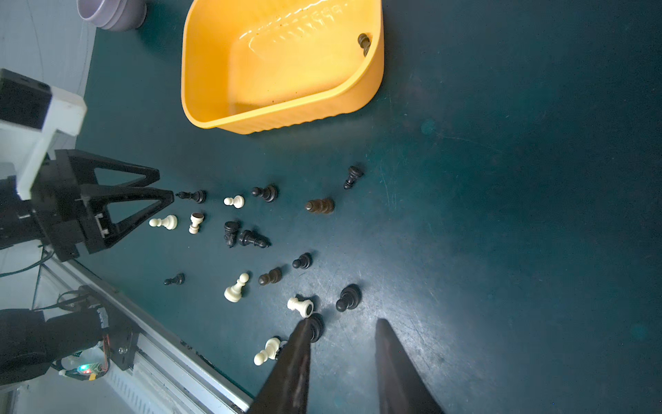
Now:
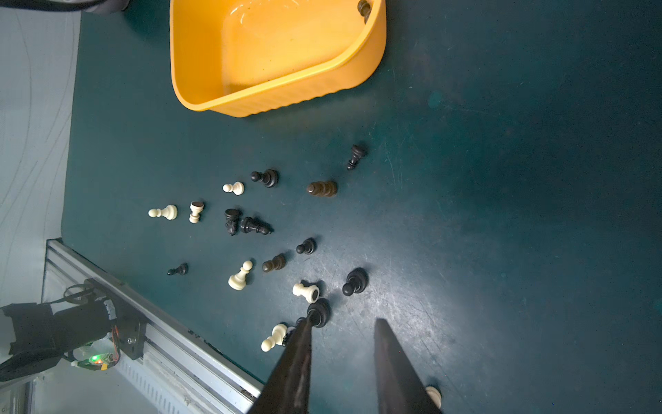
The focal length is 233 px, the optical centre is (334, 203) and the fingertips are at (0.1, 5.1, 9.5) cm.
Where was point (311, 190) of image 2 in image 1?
[309, 207]
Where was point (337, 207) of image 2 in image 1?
[333, 224]
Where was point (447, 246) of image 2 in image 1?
[437, 266]
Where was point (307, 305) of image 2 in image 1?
[300, 320]
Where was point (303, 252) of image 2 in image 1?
[299, 266]
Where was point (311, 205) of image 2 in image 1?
[309, 221]
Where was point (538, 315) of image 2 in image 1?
[523, 336]
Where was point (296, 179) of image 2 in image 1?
[295, 196]
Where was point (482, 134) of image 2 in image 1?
[470, 161]
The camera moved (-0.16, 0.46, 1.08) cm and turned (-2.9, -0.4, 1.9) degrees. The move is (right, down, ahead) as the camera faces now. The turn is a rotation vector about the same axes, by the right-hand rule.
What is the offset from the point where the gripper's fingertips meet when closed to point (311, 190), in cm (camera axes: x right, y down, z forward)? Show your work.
Same point in image 1: (309, 207)
Lens distortion: small
Without the rotation = (309, 207) rotated by (2.9, 0.4, -1.9) degrees = (311, 196)
Parallax in y = 196 - 190 = 6 px, too small to triangulate
Estimated depth ≈ 22.5 cm
Right of the camera ≈ -2.2 cm
Down from the camera ≈ -1.1 cm
Offset = (right, down, depth) - fingertips = (-2.2, -1.1, 22.5) - (0.1, 5.1, 9.5) = (-2.3, -6.2, 13.0) cm
Between the fingers? no
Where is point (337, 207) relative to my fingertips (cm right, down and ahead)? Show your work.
Same point in image 1: (333, 224)
Lens distortion: small
Without the rotation = (333, 224) rotated by (2.9, 0.4, -1.9) degrees = (335, 212)
Parallax in y = 212 - 207 = 5 px, too small to triangulate
Estimated depth ≈ 25.7 cm
Right of the camera = (x - centre x) · depth / focal length = (337 - 334) · 25.7 / 233 = 0.3 cm
Down from the camera = (y - centre y) · depth / focal length = (207 - 203) · 25.7 / 233 = 0.4 cm
Offset = (right, down, depth) - fingertips = (0.3, 0.4, 25.7) - (0.1, 5.1, 9.5) = (0.2, -4.7, 16.2) cm
Between the fingers? no
